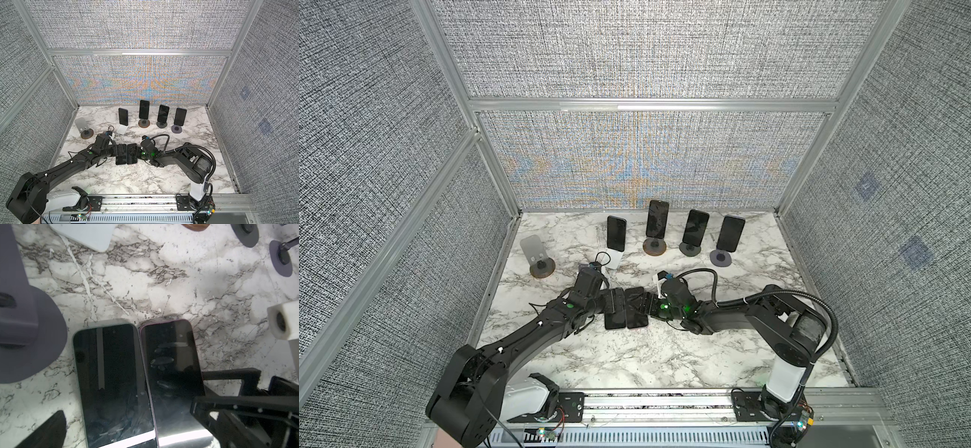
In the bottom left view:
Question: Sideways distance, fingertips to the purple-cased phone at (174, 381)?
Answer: 4.2cm to the right, roughly.

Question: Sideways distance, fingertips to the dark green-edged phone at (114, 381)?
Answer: 2.6cm to the left, roughly.

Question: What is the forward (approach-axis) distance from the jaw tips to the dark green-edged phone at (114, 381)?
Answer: I'd say 6.1cm.

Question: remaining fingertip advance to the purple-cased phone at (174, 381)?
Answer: 8.0cm from the fingertips.

